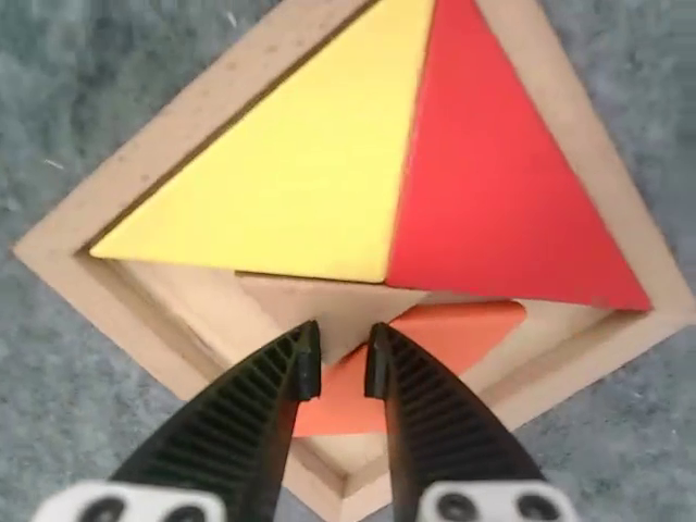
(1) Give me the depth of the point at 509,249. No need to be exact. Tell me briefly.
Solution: I'd say 120 millimetres.
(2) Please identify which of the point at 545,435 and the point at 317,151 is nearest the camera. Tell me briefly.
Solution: The point at 317,151.
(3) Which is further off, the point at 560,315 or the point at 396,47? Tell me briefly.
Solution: My answer is the point at 560,315.
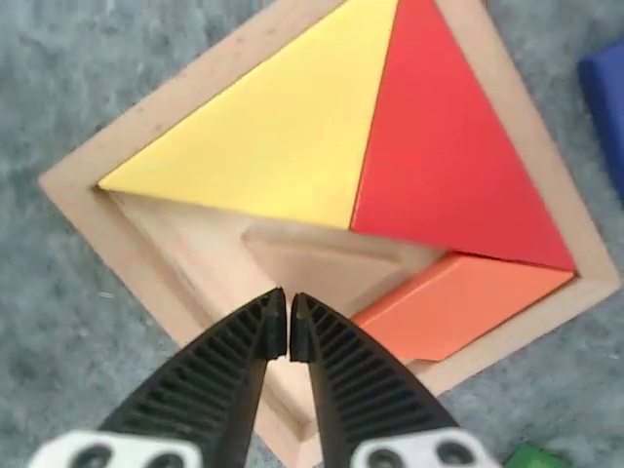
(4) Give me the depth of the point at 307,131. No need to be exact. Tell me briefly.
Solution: I'd say 121 millimetres.
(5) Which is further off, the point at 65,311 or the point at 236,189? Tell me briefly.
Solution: My answer is the point at 65,311.
